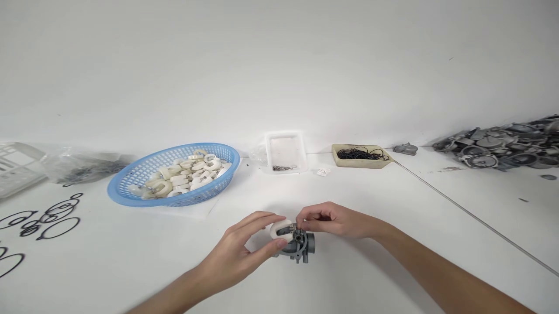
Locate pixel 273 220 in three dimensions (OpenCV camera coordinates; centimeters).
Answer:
(-1.5, 13.8, 22.4)

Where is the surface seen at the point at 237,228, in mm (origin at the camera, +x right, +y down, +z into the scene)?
(-70, 147, 213)

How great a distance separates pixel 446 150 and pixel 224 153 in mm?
831

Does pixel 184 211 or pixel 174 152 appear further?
pixel 174 152

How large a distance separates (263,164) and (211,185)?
211 mm

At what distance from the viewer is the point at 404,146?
1.761 feet

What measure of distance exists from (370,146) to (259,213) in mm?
500

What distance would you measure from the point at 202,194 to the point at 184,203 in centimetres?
5.0

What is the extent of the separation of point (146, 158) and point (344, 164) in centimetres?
60.6

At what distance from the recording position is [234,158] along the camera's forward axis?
15.03 inches

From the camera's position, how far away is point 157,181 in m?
0.357

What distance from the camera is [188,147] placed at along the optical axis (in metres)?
0.458

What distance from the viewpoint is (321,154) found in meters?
0.558

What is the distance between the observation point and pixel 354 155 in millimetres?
489

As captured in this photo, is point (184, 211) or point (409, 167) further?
point (409, 167)

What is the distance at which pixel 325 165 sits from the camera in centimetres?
49.5

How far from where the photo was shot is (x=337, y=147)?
519 millimetres

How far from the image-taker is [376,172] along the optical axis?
444 millimetres

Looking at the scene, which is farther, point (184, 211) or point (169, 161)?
point (169, 161)

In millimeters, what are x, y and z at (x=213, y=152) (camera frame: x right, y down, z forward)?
(-233, -19, 465)

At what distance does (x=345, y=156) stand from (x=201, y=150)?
50.5 cm
